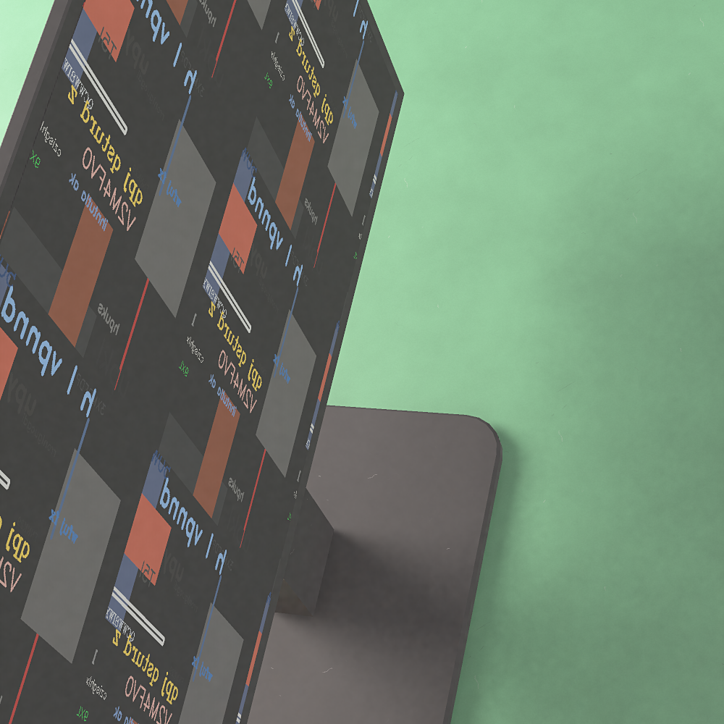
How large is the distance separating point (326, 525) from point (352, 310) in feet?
0.531

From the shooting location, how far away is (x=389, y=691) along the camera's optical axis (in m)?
0.997

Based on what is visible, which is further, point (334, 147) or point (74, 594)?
point (334, 147)

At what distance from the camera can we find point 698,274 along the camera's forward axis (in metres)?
1.088

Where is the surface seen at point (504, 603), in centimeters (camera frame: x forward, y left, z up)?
(101.5, -8.1, -13.7)

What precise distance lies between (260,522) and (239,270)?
0.135 m

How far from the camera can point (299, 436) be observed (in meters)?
0.968

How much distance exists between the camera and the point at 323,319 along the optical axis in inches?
39.03

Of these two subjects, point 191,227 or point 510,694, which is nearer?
point 191,227

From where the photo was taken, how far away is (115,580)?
0.773m

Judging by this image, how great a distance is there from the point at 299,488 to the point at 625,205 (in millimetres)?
302

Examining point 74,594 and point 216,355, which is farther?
point 216,355

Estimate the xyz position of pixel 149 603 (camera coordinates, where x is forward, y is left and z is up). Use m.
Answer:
(0.805, 0.095, -0.108)

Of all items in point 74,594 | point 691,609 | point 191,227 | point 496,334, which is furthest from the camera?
point 496,334

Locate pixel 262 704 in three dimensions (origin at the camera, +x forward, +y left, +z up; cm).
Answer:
(101.3, 5.6, -19.3)

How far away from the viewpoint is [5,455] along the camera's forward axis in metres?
0.680

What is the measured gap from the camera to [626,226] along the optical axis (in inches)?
44.04

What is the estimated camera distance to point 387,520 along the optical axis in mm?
1050

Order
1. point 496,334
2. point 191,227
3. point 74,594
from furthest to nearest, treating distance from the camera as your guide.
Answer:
point 496,334, point 191,227, point 74,594

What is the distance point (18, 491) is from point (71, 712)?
108 mm

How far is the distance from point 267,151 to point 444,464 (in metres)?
0.247

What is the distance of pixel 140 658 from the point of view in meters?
0.800

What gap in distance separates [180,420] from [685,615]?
325 millimetres
